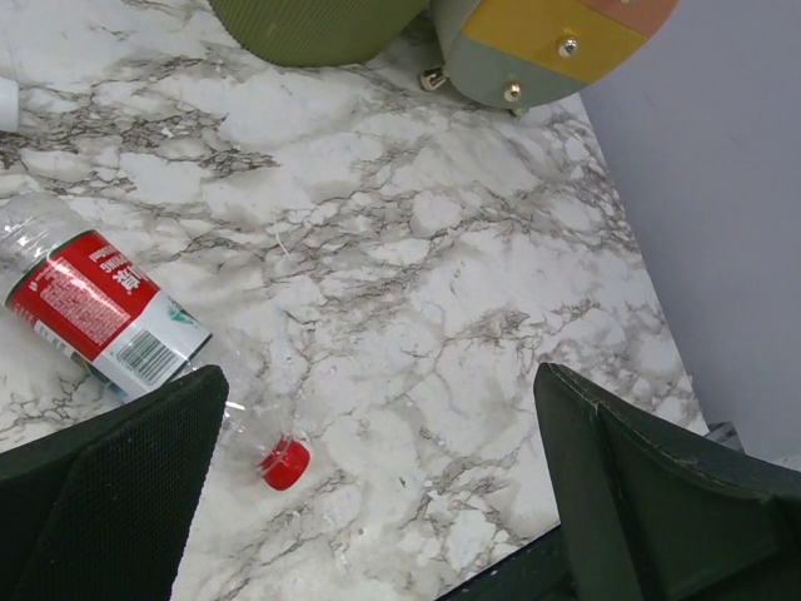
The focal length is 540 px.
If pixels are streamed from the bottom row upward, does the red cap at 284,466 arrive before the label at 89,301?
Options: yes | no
yes

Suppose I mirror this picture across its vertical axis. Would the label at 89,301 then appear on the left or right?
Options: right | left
right

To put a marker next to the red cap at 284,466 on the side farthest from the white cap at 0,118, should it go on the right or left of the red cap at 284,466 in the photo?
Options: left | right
right

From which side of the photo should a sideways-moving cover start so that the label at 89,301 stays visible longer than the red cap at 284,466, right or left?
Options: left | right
right

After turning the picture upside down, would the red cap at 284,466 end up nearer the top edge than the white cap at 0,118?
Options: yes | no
yes

